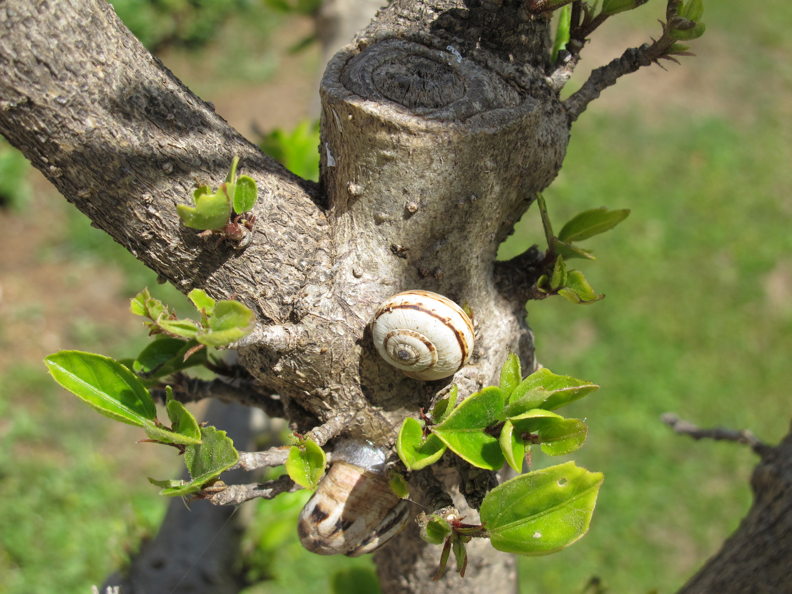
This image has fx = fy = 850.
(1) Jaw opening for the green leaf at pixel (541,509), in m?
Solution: 0.012 m.
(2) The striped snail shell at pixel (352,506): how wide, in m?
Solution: 0.016 m.
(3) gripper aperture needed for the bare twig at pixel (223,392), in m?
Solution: 0.004 m.
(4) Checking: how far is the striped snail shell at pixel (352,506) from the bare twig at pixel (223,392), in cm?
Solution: 3.5 cm.
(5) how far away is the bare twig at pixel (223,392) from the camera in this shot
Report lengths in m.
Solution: 0.159 m.
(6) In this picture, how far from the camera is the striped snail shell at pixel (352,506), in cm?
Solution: 14.1 cm.
